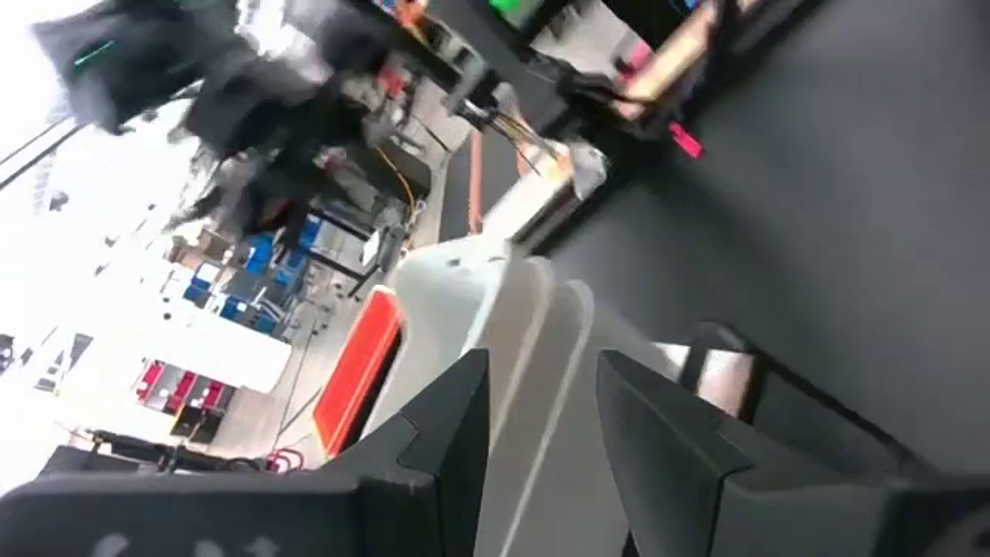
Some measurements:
Question: Horizontally in the frame, is the orange-red basket at x=359, y=373 to the right or left of the hand?
Answer: left

Question: As seen in this image, should the gripper go down or up to get clear of the orange-red basket at x=359, y=373?
Answer: up

Question: Imagine the robot picked up the orange-red basket at x=359, y=373 and placed it at the white baskets at x=505, y=316. Would it have moved the object closer to the camera or farther from the camera?
Answer: closer

Question: Is the gripper's alignment error with respect to the white baskets at x=505, y=316 more than 1.4 inches? Answer yes or no.
Answer: no

